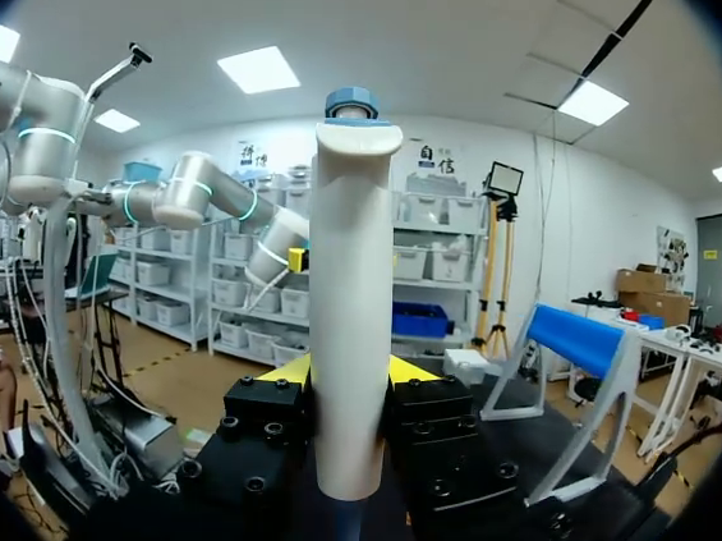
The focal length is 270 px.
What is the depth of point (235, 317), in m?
2.615
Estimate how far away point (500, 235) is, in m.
2.323
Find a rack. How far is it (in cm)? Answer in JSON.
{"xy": [184, 294], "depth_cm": 242.5}
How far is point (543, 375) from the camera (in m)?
0.435
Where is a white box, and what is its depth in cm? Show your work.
Pixel: (409, 265)
Opposite edges: (409, 279), (411, 247)
Span in pixels = √((411 - 409)² + (279 - 247)²) = 32 px
Actual span ≈ 23.5 cm
Depth = focal length · actual span / span in pixels = 270 · 23.5 / 32 = 198.3 cm
